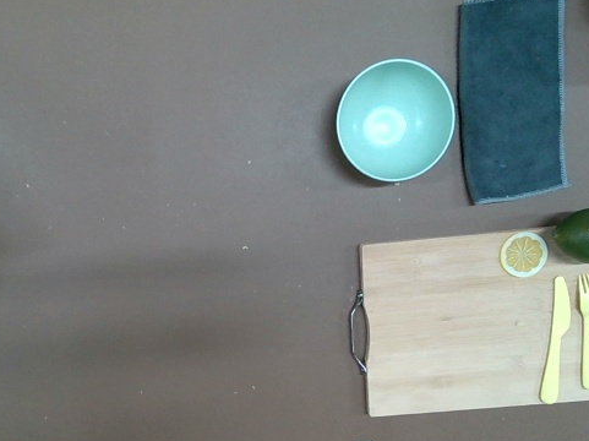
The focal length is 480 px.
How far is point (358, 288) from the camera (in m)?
0.62
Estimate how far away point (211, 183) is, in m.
0.60
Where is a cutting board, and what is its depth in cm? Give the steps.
Pixel: (459, 328)
Opposite edges: (487, 234), (498, 406)
Apparent size = sqrt((498 - 487)^2 + (406 - 234)^2) = 172 px
True size: about 23.6 cm
Distance = focal length * true size / apparent size = 480 * 23.6 / 172 = 65.9 cm
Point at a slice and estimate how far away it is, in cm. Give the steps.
Pixel: (525, 251)
Opposite edges: (506, 271), (540, 237)
Apparent size = sqrt((540 - 506)^2 + (271 - 237)^2) = 48 px
True size: about 5.8 cm
Distance = focal length * true size / apparent size = 480 * 5.8 / 48 = 58.0 cm
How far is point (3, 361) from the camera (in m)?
0.65
